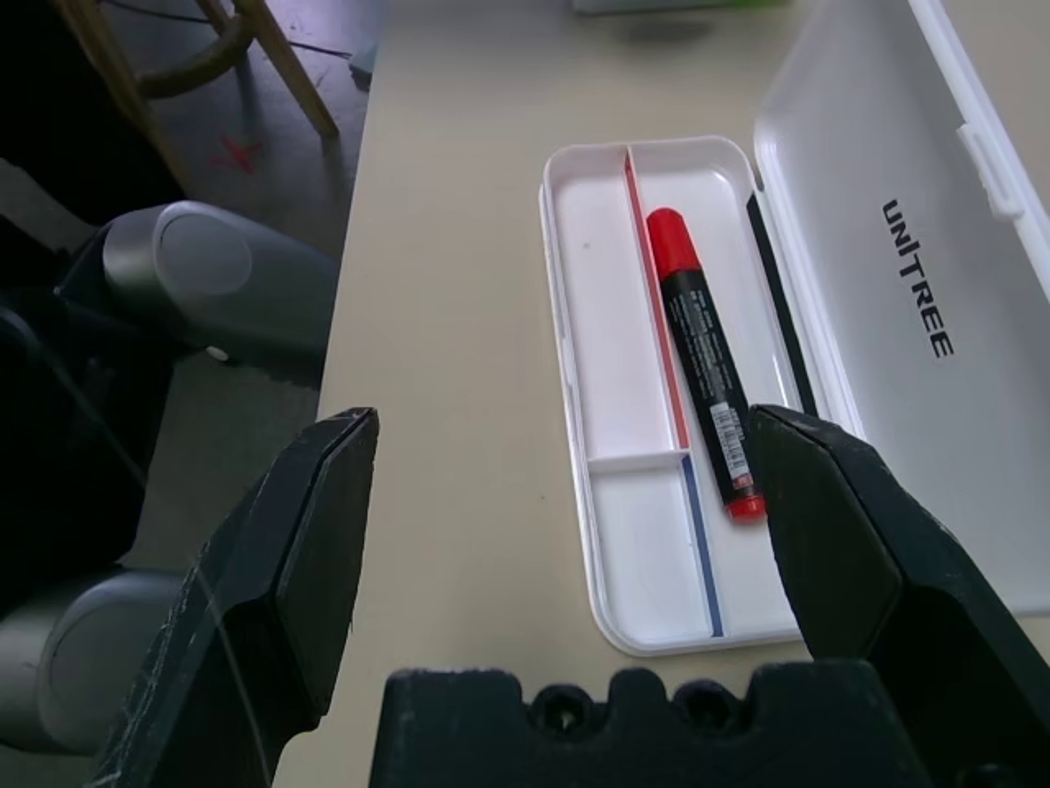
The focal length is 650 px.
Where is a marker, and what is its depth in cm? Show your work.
Location: (712, 378)
Opposite edges: (684, 371), (730, 357)
Apparent size = √((730 − 684)² + (371 − 357)²) = 48 px
Physical size ≈ 1.7 cm
Depth = focal length × physical size ÷ apparent size = 650 × 1.7 ÷ 48 = 23.0 cm
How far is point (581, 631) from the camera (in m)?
0.210
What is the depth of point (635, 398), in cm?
23.6
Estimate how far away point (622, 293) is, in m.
0.254
